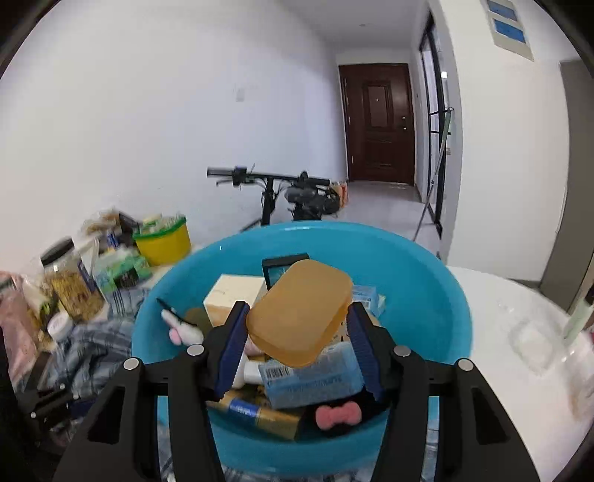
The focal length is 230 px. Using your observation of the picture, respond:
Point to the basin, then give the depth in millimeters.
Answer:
(427, 297), 215 millimeters

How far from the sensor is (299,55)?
5.431 ft

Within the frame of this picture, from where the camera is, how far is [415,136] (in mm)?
3004

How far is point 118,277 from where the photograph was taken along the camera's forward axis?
373mm

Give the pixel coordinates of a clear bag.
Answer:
(531,341)

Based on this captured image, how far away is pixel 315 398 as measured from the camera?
0.492ft

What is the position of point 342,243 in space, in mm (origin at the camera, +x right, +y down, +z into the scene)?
(71, -7, 341)

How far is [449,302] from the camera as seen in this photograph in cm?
17.6

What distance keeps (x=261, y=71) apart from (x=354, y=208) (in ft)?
6.723

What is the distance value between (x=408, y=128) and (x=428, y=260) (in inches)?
150.22

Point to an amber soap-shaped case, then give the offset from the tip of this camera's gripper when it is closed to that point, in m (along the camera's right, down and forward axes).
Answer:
(299, 313), offset (0.001, -0.004, -0.020)

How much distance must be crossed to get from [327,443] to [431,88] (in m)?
2.981

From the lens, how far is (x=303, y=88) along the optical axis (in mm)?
1838

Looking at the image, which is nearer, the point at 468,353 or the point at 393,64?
the point at 468,353

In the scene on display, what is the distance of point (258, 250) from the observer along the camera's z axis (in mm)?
351

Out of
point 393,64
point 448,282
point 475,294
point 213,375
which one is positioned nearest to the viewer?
point 213,375

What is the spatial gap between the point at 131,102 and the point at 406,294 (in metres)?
1.007

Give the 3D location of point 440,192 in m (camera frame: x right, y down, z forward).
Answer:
(1.496, -0.581, 1.970)

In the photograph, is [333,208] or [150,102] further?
[333,208]

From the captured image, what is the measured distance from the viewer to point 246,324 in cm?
10.9
